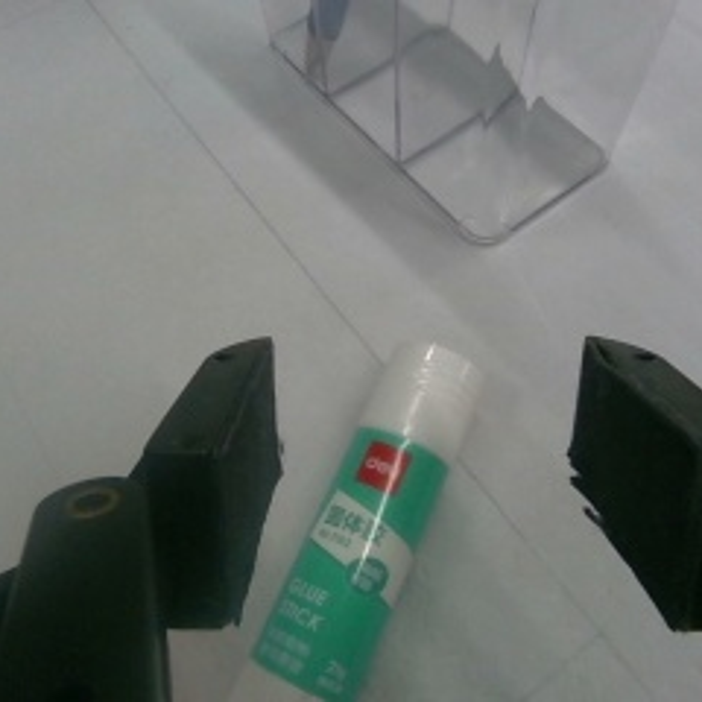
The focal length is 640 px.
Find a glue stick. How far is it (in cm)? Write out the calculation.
Location: (370, 519)
Endpoints: (321, 501), (419, 541)
Size in the image = √((419 - 321)² + (541 - 501)²) = 106 px
Actual size ≈ 2.4 cm
Depth = focal length · actual size / size in the image = 640 · 2.4 / 106 = 14.5 cm
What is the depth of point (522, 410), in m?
0.177
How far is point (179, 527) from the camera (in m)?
0.072
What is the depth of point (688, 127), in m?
0.217
